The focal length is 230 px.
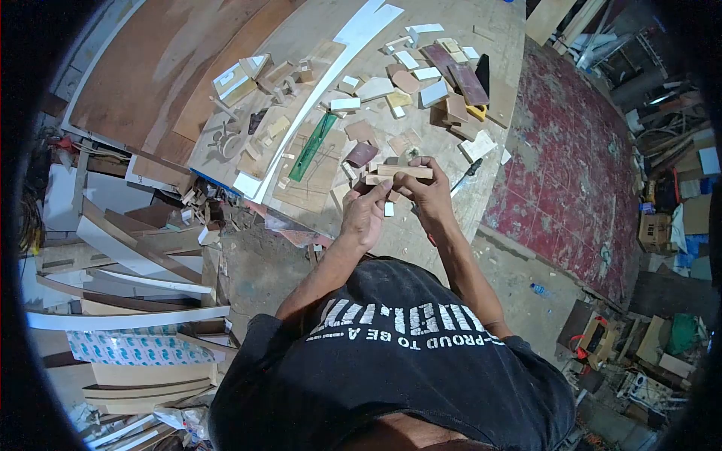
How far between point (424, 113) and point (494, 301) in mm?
654

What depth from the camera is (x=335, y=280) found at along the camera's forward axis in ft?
1.260

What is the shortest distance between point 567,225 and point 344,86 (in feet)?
6.111

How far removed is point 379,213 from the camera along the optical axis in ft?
1.385

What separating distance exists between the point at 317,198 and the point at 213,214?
46.73 inches

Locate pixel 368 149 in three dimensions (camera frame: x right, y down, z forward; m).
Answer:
(-0.016, -0.262, 0.691)

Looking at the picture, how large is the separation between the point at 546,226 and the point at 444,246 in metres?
1.526

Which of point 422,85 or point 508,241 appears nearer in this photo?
point 422,85

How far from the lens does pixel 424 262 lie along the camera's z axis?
73.7 cm

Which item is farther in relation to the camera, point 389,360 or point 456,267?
point 456,267

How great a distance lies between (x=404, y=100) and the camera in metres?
0.703

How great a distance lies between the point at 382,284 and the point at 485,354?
0.212 metres

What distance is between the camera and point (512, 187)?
4.440ft

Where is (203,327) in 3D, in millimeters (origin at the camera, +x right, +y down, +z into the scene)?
(-1240, 685, 1244)

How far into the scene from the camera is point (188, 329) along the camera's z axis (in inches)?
38.83

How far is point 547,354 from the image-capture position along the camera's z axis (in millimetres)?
1530

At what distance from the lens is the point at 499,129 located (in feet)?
2.429

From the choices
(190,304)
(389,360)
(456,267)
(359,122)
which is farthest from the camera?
(190,304)

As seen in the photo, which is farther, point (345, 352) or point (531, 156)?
point (531, 156)

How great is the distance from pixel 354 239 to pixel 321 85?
0.629 m

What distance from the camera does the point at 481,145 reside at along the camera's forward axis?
0.716m

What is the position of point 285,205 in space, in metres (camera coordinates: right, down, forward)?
(-0.287, -0.092, 0.712)

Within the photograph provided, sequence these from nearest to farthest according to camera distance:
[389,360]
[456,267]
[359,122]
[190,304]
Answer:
[389,360] < [456,267] < [359,122] < [190,304]
